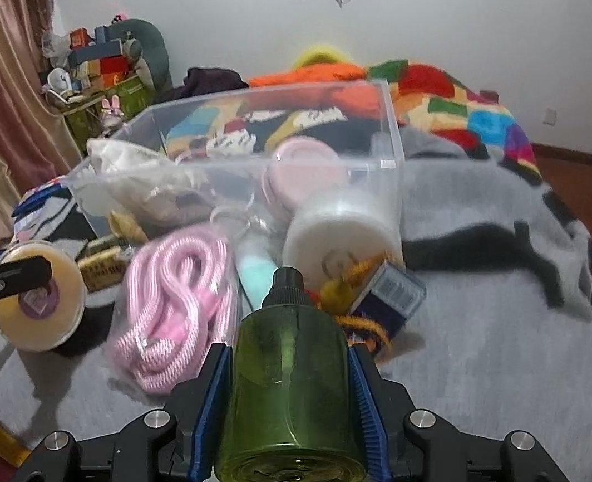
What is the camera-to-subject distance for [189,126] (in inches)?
13.65

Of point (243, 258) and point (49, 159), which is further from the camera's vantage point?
point (49, 159)

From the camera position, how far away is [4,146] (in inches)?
48.74

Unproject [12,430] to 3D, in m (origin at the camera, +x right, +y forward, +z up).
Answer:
(-0.185, 0.140, -0.119)

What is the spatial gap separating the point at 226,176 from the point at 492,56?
1.84 meters

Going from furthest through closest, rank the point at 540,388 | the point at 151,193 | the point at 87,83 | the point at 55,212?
the point at 87,83 > the point at 55,212 > the point at 151,193 > the point at 540,388

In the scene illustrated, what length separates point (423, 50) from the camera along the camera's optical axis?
1476mm

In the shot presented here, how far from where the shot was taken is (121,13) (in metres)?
1.53

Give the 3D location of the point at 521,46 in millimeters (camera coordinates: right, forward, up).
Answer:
(1169, 1289, 1035)

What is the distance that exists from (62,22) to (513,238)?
8.610 feet

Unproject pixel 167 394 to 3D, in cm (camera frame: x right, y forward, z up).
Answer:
(-6.9, 16.1, -8.1)

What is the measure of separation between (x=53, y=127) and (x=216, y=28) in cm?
105.2

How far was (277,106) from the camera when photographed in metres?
0.32

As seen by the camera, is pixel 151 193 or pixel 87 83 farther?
pixel 87 83

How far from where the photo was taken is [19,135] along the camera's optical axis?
1316mm

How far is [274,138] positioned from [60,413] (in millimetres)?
307

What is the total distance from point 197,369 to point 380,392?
0.354 feet

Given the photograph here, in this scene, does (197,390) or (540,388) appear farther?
(540,388)

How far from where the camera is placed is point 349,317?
15.8 cm

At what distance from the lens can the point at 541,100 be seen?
4.704ft

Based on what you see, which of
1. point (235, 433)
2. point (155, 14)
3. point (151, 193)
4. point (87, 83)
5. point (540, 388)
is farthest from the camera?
point (155, 14)

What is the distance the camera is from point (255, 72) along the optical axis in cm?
172.7

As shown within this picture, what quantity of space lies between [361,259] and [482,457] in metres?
0.12
